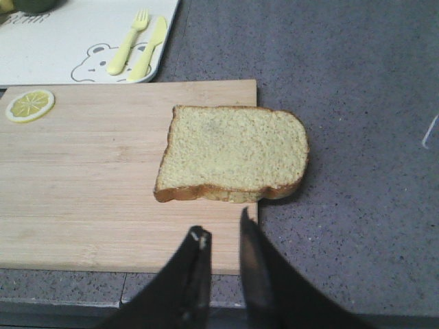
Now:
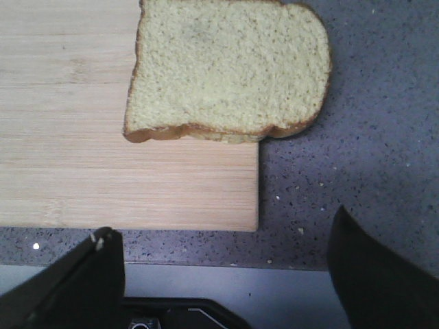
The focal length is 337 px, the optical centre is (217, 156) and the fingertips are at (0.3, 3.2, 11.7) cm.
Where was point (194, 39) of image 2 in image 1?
[210, 131]
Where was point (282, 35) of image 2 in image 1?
[273, 129]
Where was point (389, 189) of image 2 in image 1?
[366, 243]
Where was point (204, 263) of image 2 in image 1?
[212, 303]
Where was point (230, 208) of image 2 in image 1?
[235, 251]
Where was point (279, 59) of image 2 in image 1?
[271, 143]
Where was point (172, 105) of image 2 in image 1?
[192, 172]
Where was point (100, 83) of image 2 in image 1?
[138, 162]
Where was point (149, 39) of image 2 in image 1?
[178, 131]
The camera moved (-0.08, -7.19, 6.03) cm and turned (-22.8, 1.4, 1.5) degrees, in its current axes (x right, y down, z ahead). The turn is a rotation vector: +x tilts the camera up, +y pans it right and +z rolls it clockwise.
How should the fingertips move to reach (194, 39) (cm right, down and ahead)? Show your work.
In image 1: (210, 131)
Lens distortion: small
With the camera's turn undone = (210, 131) rotated by (22.8, -1.4, -1.5) degrees = (198, -16)
Disparity in y = -16 - 39 = -55 px
Pixels from centre = -16 - 156 = -172 px
Depth = (focal length * move down - pixels from centre * move ahead) / disparity = (337 * (-7.19) - (-172) * 6.03) / (-55) = (-2423.03 - (-1037.16)) / (-55) = -1385.87 / (-55) = 25.2 cm
Right of the camera = (x - centre x) * depth / focal length = (194 - 217) * 25.2 / 337 = -1.7 cm
Down from the camera = (y - centre y) * depth / focal length = (39 - 156) * 25.2 / 337 = -8.7 cm
Offset = (right, down, depth) - fingertips = (-1.7, -8.7, 25.2) - (0.3, 3.2, 11.7) = (-2.0, -11.9, 13.5) cm
Between the fingers? no
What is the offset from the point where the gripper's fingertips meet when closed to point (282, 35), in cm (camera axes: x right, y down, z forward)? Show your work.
In image 1: (273, 129)
Lens distortion: small
With the camera's turn undone = (273, 129) rotated by (22.8, -1.4, -1.5) degrees = (268, -20)
Disparity in y = -20 - 35 = -55 px
Pixels from centre = -20 - 156 = -176 px
Depth = (focal length * move down - pixels from centre * move ahead) / disparity = (337 * (-7.19) - (-176) * 6.03) / (-55) = (-2423.03 - (-1061.28)) / (-55) = -1361.75 / (-55) = 24.8 cm
Right of the camera = (x - centre x) * depth / focal length = (282 - 217) * 24.8 / 337 = 4.8 cm
Down from the camera = (y - centre y) * depth / focal length = (35 - 156) * 24.8 / 337 = -8.9 cm
Offset = (right, down, depth) - fingertips = (4.8, -8.9, 24.8) - (0.3, 3.2, 11.7) = (4.5, -12.1, 13.1) cm
Between the fingers? no
